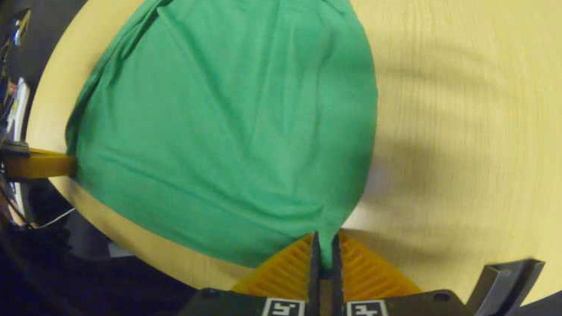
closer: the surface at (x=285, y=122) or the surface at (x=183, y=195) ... the surface at (x=285, y=122)
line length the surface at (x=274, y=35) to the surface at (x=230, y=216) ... 17 cm
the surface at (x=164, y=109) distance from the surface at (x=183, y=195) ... 9 cm
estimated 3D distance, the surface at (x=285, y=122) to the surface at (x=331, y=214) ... 8 cm
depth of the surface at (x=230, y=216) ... 18 cm
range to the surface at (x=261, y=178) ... 17 cm
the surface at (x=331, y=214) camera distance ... 16 cm
